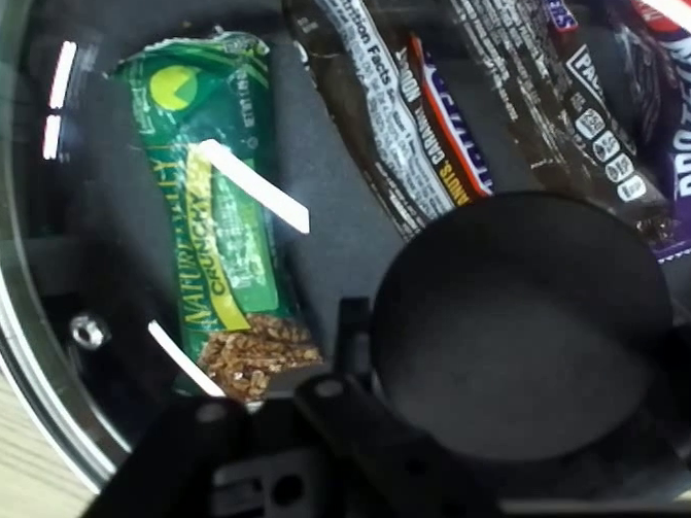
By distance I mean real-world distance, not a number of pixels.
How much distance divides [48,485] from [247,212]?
169mm

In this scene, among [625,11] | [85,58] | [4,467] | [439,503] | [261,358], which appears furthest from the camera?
[4,467]

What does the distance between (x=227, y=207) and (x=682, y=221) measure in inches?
5.71

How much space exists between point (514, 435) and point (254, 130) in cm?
12.9

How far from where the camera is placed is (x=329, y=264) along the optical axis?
10.77 inches

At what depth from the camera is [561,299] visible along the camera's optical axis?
0.14 metres

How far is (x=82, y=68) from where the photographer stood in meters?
0.24

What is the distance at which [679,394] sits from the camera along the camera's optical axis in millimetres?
139

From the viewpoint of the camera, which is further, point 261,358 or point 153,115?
point 261,358

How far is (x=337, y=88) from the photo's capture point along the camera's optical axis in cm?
22.5

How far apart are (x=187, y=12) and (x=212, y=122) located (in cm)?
3.9

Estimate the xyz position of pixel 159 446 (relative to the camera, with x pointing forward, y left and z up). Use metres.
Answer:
(0.107, 0.026, -0.027)

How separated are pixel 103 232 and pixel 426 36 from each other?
0.423ft

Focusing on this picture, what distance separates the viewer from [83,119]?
25.2cm

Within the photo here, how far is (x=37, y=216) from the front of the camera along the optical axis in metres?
0.25

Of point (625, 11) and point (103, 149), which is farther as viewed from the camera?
point (103, 149)

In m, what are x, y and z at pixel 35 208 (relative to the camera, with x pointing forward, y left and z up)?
(0.247, 0.101, 0.016)

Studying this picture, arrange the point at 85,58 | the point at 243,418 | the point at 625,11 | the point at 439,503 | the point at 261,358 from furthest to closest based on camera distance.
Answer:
the point at 261,358
the point at 85,58
the point at 625,11
the point at 243,418
the point at 439,503

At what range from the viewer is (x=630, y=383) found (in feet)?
0.47

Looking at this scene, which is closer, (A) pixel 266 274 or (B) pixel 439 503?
(B) pixel 439 503

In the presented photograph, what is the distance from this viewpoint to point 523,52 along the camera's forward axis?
0.701 ft

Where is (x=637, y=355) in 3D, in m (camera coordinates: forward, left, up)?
(0.144, -0.057, -0.019)
